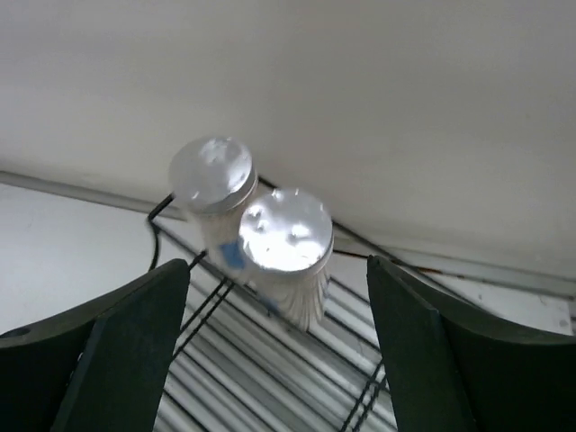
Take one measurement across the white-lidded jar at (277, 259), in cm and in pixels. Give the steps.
Physical size ~ 4.8 cm
Edges: (243, 259), (328, 259)
Apparent size = 328 - 243 = 85 px
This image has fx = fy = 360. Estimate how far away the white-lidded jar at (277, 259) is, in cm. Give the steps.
Distance from the camera = focal length * physical size / apparent size = 360 * 4.8 / 85 = 20.3 cm
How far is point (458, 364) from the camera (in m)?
0.07
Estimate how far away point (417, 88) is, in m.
0.29
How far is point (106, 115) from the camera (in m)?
0.43
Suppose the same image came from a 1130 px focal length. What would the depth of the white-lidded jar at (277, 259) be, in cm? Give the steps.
Distance from the camera = focal length * physical size / apparent size = 1130 * 4.8 / 85 = 63.8 cm
